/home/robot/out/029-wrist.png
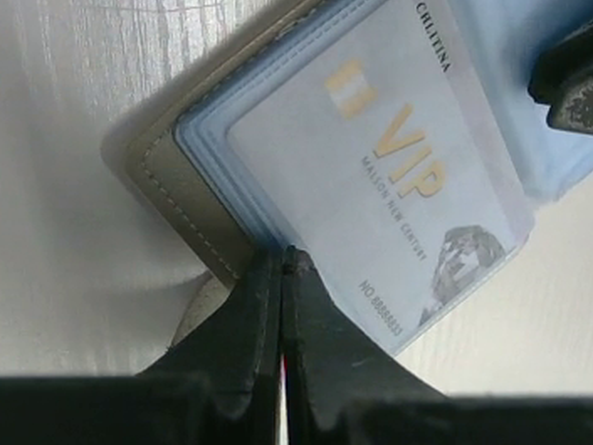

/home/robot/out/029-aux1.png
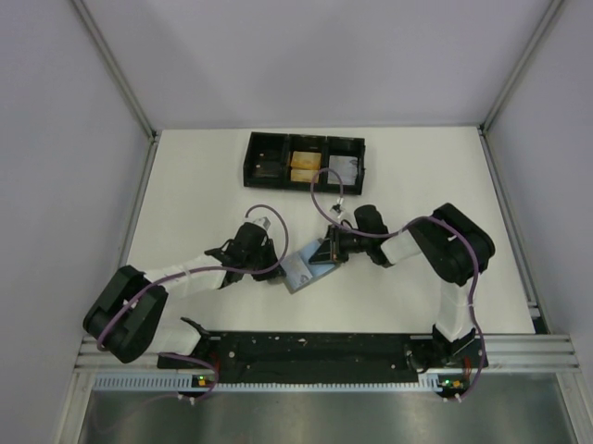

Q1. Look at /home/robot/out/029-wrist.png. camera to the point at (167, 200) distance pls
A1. 135 mm

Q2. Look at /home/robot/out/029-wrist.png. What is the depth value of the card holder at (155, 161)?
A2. 129 mm

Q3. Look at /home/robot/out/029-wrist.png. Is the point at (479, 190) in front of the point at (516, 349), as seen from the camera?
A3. yes

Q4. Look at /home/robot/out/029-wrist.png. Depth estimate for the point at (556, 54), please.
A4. 157 mm

